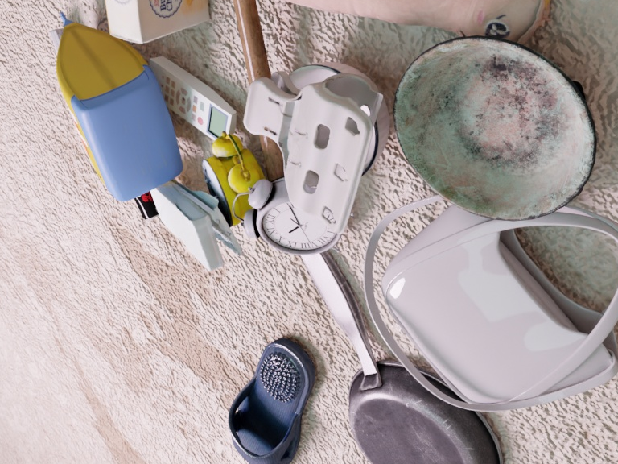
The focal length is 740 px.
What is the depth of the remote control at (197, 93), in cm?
87.2
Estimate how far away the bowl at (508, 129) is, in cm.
57.7
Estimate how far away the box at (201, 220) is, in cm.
87.9
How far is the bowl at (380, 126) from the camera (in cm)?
70.8
